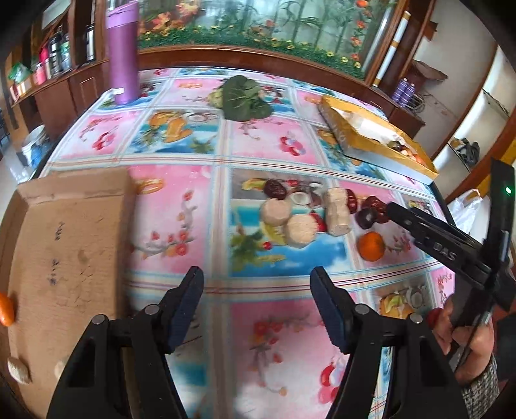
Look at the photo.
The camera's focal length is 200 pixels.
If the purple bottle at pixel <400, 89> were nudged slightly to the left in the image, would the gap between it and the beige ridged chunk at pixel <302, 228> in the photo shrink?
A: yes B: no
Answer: A
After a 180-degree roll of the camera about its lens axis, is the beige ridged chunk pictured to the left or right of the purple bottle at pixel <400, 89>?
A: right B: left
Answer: A
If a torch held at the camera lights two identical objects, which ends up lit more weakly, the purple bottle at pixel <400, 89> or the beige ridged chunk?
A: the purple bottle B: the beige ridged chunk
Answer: A
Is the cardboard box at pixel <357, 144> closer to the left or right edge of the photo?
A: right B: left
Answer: A
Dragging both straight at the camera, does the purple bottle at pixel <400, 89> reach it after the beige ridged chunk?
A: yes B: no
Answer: A
